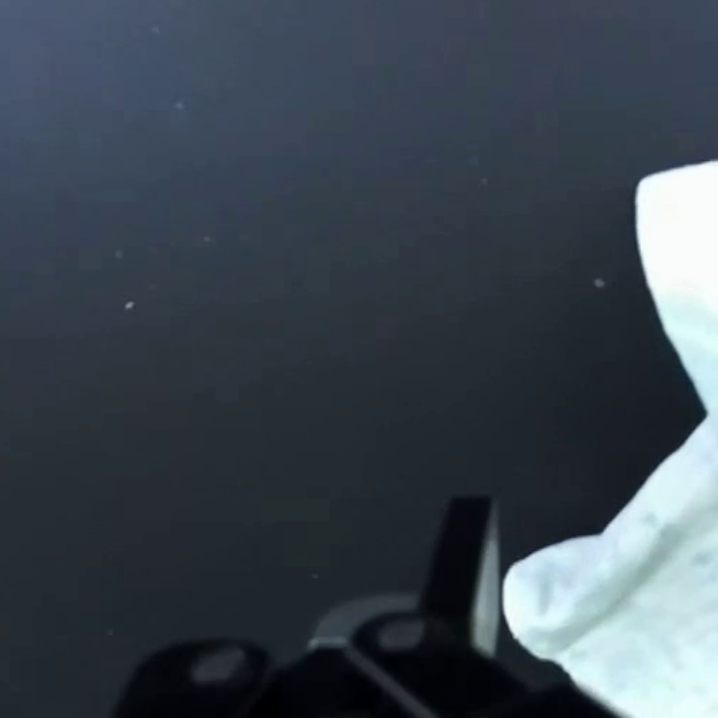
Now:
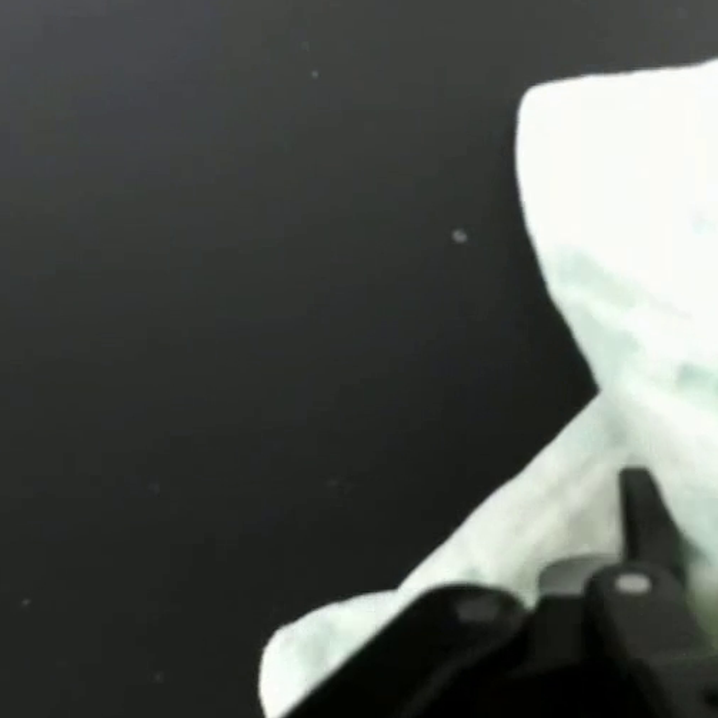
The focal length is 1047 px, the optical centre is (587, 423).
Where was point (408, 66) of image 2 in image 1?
[551, 164]
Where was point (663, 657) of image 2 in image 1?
on the gripper
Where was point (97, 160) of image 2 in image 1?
[339, 256]
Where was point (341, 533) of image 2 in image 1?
[534, 502]
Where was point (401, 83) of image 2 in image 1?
[547, 177]
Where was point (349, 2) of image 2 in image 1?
[505, 124]
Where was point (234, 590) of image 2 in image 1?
hidden
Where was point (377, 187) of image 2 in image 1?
[537, 253]
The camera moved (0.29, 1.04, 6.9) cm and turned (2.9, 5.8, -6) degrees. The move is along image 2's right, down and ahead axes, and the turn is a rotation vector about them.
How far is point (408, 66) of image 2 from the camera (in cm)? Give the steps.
In image 1: (551, 164)
Lens distortion: small
With the camera's turn undone = (551, 164) rotated by (-2.9, -5.8, 6) degrees = (470, 210)
Disparity in y = 210 - 66 = 144 px
Pixels from centre = 210 - 423 = -213 px
Depth = (focal length × move down - pixels from centre × move ahead) / disparity = (1047 × 1.04 - (-213) × 6.9) / 144 = (1088.88 - (-1469.7)) / 144 = 2558.58 / 144 = 17.8 cm
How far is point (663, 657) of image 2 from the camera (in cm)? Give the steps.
In image 1: it moves with the camera, so can't triangulate
Depth ≈ 10.5 cm
